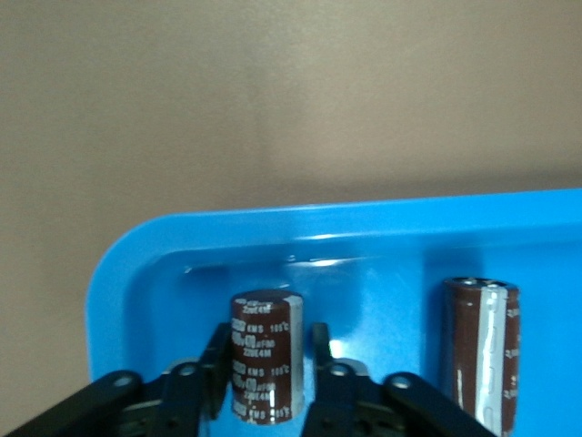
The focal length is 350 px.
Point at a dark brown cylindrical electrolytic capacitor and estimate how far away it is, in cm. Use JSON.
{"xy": [267, 316], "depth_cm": 13.0}
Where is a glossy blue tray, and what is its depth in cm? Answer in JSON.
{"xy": [368, 264], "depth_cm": 16.1}
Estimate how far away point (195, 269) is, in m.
0.154
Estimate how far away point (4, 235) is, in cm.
15.0
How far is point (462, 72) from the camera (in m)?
0.165
